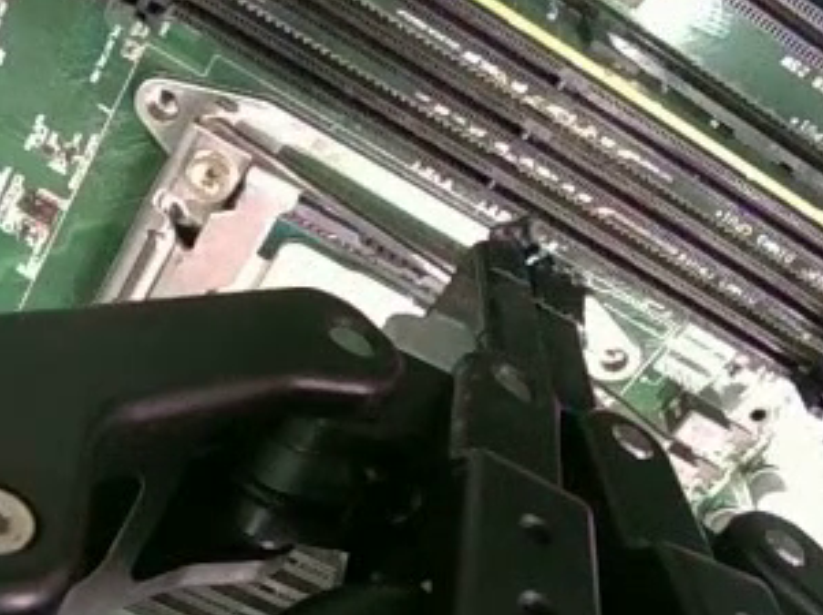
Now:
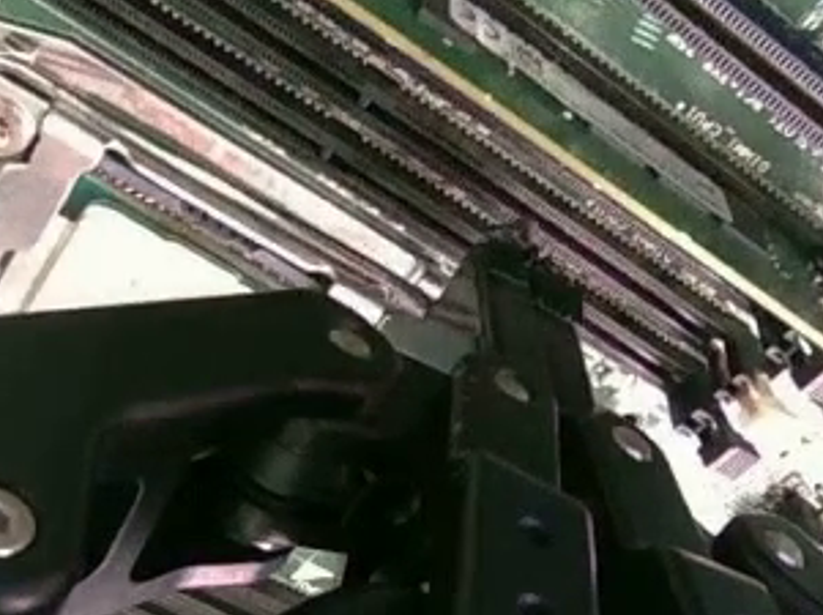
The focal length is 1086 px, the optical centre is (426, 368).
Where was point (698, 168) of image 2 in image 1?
[820, 170]
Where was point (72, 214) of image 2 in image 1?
[268, 254]
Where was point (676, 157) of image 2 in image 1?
[801, 161]
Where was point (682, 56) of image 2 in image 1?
[794, 76]
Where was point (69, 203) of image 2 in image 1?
[266, 244]
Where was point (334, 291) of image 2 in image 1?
hidden
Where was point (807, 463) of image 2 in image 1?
out of view
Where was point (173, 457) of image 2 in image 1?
on the gripper
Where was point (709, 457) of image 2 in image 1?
out of view
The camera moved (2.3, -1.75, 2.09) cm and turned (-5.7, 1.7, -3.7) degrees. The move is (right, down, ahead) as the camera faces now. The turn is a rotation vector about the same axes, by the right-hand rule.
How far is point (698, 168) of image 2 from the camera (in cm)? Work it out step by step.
Match in image 1: (820, 170)
Lens distortion: small
Corrected for the turn = (820, 170) rotated by (5.7, -1.7, 3.7) degrees = (808, 84)
Parallax in x = 808 - 698 = 110 px
Pixels from centre = 808 - 426 = 382 px
Depth = (focal length * move right - pixels from centre * move ahead) / parallax = (1086 * 2.3 - 382 * 2.09) / 110 = (2497.8 - 798.38) / 110 = 1699.42 / 110 = 15.4 cm
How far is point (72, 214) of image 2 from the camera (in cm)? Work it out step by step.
Match in image 1: (268, 254)
Lens distortion: small
Corrected for the turn = (268, 254) rotated by (5.7, -1.7, 3.7) degrees = (244, 131)
Parallax in x = 244 - 72 = 172 px
Pixels from centre = 244 - 426 = -182 px
Depth = (focal length * move right - pixels from centre * move ahead) / parallax = (1086 * 2.3 - (-182) * 2.09) / 172 = (2497.8 - (-380.38)) / 172 = 2878.18 / 172 = 16.7 cm
